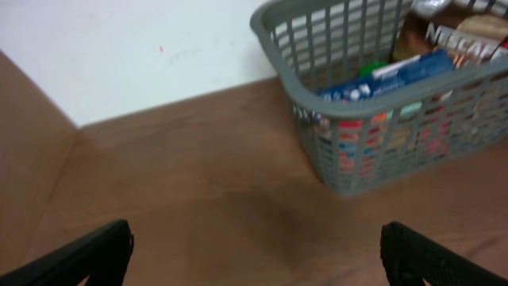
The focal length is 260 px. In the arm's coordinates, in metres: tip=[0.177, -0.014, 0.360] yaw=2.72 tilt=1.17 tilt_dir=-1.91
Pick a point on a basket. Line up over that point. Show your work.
Basket: pixel (373, 139)
Going straight down, the gripper lands: below the image
Offset right in the image ≈ 0.113 m
Offset up in the image ≈ 0.172 m
Image right, in the arm's axes = (cos(yaw), sin(yaw)) = (cos(2.72), sin(2.72)) = (-0.912, 0.409)
Image up, in the arm's axes = (-sin(yaw), cos(yaw)) = (-0.409, -0.912)
Move = offset right × image right + offset up × image up = 0.113 × (-0.912, 0.409) + 0.172 × (-0.409, -0.912) = (-0.173, -0.111) m
Target = tip + move = (0.177, -0.014) + (-0.173, -0.111) = (0.004, -0.125) m
Distance to move = √((-0.173)² + (-0.111)²) = 0.206 m
Lined up to begin with (within 0.02 m)? 0.206 ≥ 0.02, so no
